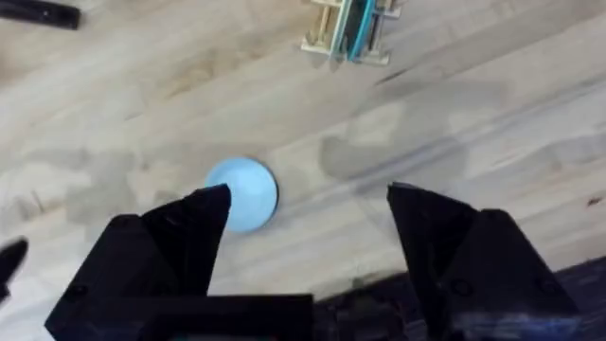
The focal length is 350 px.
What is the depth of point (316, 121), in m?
0.513
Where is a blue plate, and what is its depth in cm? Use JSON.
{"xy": [240, 171], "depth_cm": 52.7}
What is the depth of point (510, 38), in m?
0.474
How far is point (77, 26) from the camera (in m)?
0.551
